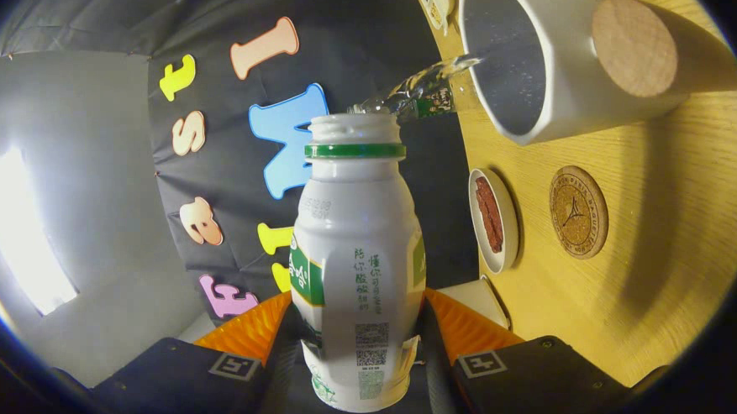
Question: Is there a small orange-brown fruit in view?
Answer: no

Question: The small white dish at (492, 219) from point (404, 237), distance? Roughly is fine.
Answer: 0.34 metres

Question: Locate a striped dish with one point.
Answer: There isn't a striped dish in this view.

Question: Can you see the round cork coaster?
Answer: yes

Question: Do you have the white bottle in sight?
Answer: yes

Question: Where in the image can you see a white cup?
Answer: (558, 61)

